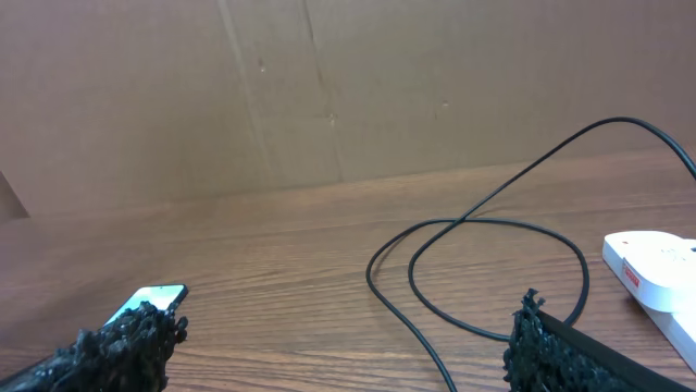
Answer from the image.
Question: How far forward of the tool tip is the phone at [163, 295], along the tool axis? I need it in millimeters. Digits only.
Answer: 270

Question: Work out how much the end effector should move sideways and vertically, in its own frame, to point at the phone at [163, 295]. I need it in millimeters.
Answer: 226 to the left / 223 down

